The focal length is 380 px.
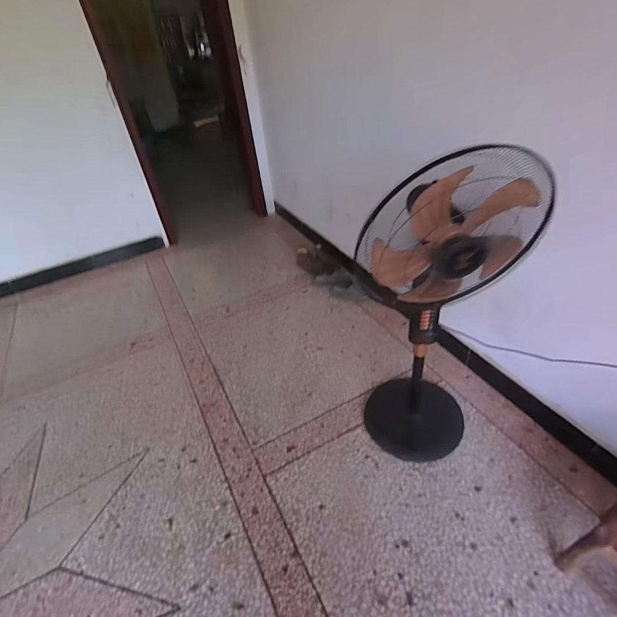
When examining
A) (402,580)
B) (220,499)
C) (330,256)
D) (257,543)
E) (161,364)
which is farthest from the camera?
(330,256)

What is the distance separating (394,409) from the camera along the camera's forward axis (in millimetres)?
1688

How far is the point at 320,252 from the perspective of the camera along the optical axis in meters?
2.75

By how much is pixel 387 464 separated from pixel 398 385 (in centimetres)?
36.6

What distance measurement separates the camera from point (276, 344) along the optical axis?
214.2 cm

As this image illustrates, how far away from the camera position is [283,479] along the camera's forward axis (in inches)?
59.19

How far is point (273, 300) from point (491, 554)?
169.0 cm

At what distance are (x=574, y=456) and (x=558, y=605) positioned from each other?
0.52 m

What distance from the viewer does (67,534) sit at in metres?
1.41

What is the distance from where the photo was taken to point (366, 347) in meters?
2.06

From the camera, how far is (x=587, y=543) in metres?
1.03

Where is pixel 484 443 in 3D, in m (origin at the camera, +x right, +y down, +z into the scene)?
(0.717, 0.549, 1.526)

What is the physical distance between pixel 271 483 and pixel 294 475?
0.10 metres

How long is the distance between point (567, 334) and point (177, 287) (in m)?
2.33

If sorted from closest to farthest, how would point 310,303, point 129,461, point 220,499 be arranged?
point 220,499 < point 129,461 < point 310,303

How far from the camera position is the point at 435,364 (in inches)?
76.21

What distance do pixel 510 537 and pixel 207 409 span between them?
1.31 metres

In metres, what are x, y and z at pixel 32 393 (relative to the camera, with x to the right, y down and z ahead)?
(-1.456, 0.449, 1.980)

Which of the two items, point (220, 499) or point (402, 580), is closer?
point (402, 580)

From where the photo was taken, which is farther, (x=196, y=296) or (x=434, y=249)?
(x=196, y=296)

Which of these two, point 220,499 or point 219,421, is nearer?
point 220,499

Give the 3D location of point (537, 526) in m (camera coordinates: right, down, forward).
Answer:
(0.777, 0.738, 1.274)

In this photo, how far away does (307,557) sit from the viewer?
4.197 feet
